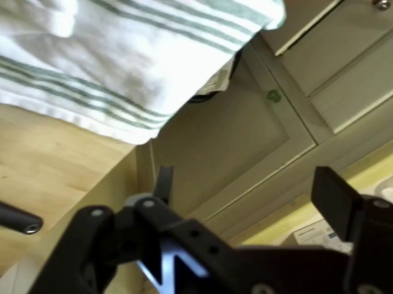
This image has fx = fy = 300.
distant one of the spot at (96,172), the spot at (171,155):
The spot at (171,155).
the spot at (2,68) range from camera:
25.8 centimetres.
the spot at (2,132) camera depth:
31.2 centimetres.
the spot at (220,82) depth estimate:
82.2 centimetres.
